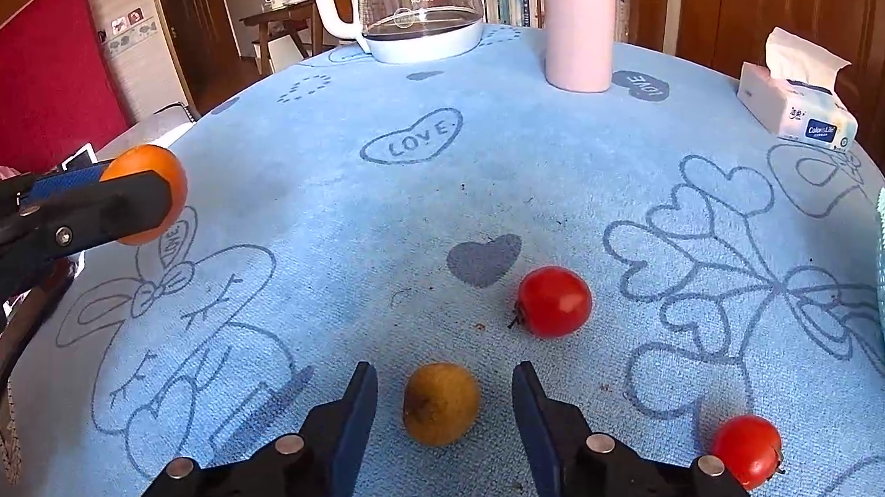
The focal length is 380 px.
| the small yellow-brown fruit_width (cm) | 2.5 |
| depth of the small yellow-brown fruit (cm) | 11.3 |
